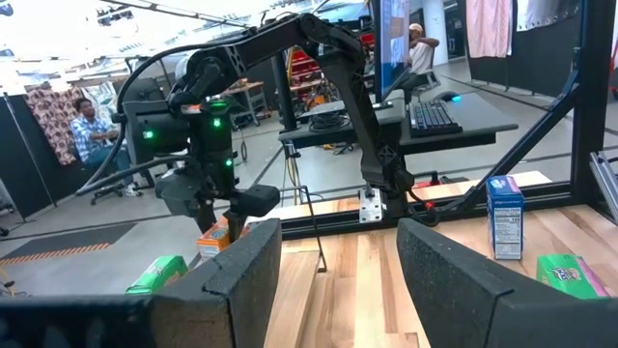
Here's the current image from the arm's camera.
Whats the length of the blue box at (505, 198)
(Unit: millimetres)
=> 139 mm
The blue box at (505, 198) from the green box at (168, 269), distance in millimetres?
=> 504 mm
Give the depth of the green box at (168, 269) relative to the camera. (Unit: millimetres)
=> 418 mm
